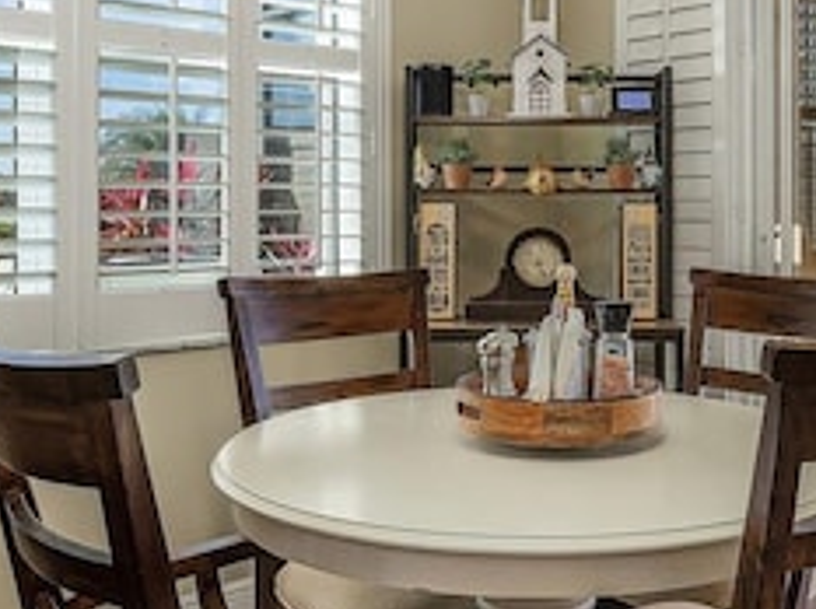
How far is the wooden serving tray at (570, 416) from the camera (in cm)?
177.1
